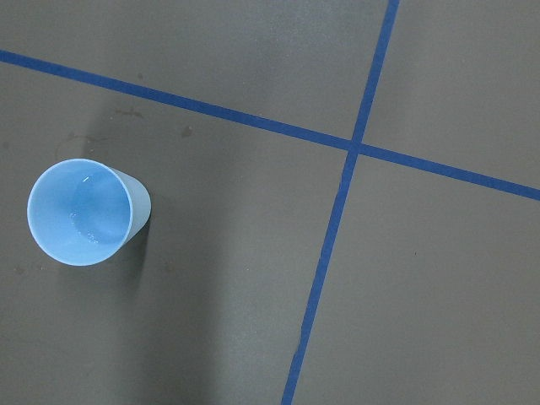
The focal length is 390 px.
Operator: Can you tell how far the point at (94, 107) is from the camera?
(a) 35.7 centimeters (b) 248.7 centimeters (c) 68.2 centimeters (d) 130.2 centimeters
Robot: a
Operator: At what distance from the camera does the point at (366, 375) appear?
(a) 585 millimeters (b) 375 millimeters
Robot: b
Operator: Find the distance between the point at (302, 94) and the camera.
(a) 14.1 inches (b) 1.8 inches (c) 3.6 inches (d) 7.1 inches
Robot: a
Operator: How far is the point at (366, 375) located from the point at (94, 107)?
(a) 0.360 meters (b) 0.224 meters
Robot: a
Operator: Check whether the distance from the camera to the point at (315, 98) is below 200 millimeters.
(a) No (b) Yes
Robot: a
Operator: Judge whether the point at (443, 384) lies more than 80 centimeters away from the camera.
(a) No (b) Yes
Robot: a
